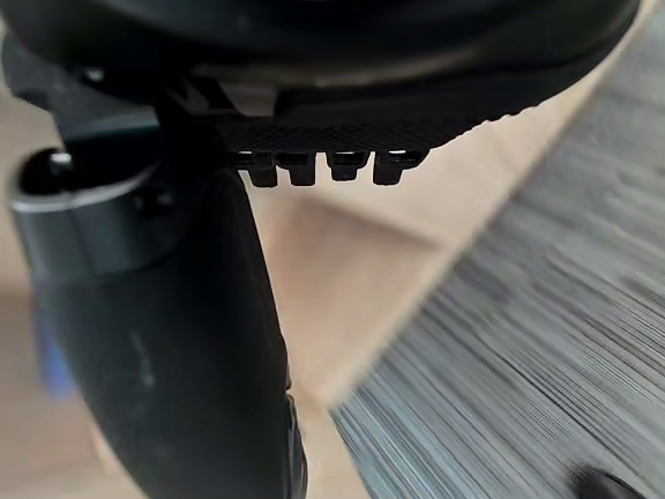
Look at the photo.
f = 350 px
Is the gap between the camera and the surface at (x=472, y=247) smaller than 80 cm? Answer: yes
